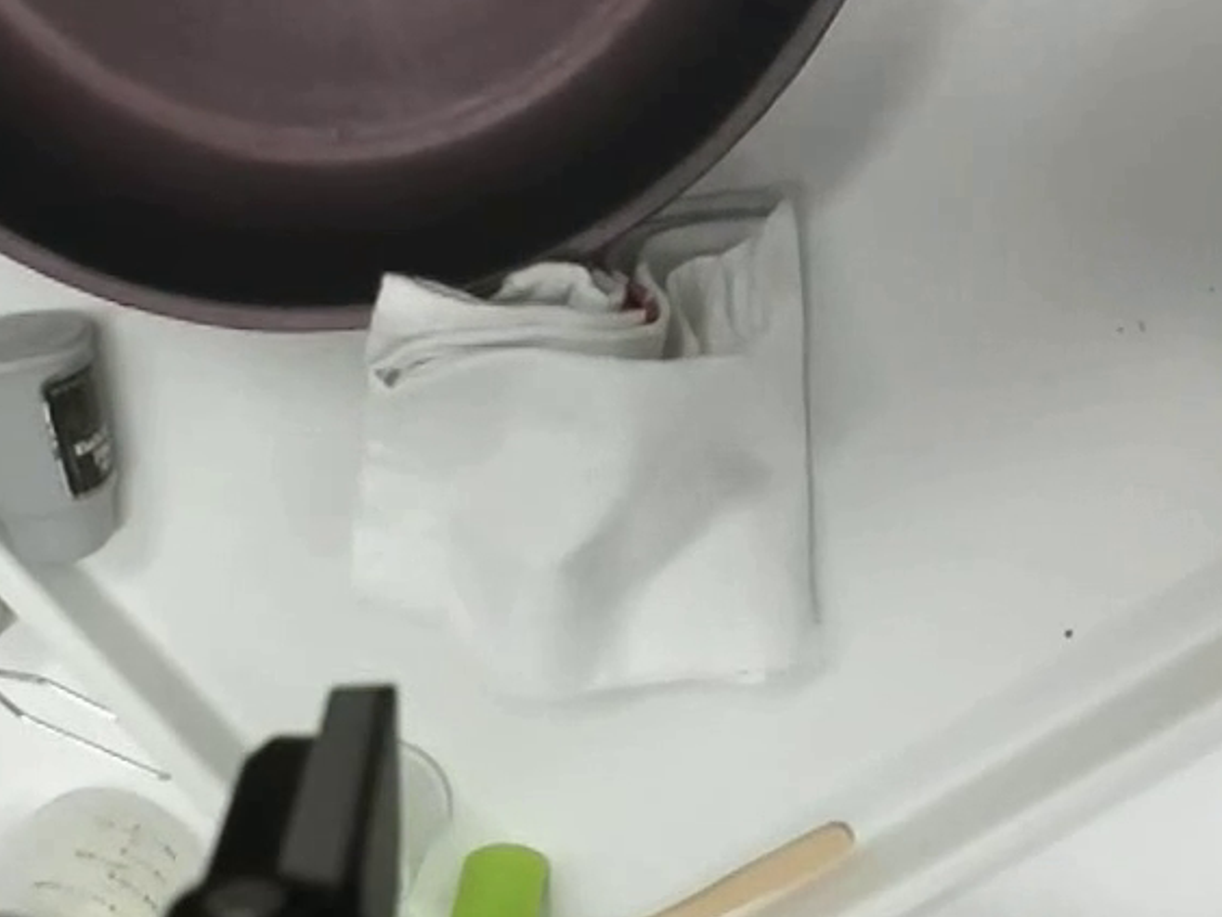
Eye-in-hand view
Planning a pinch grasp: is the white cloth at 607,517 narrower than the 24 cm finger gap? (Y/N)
Y

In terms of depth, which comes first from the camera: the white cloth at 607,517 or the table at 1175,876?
The white cloth is the nearer one.

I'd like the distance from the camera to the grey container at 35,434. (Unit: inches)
Approximately 18.4 in.

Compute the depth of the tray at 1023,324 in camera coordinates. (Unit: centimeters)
The depth is 45.8 cm.

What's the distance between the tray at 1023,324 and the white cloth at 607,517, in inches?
I get 5.5 in.

